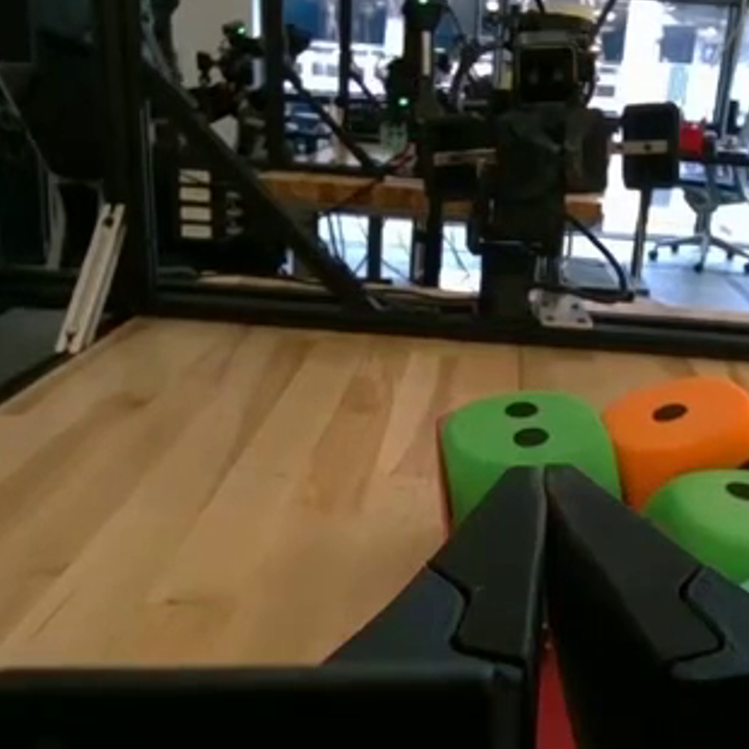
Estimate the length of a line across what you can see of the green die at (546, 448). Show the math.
Physical size ≈ 7.5 cm
Edges: (443, 465), (607, 438)
Size in the image = √((607 - 443)² + (465 - 438)²) = 166 px
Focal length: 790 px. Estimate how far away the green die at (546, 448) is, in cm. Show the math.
Distance from the camera = focal length × physical size / size in the image = 790 × 7.5 / 166 = 35.7 cm
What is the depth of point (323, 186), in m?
1.706
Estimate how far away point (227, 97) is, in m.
2.808
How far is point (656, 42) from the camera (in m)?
4.439
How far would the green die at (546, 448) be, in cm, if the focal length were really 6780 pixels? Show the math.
Distance from the camera = focal length × physical size / size in the image = 6780 × 7.5 / 166 = 306.3 cm
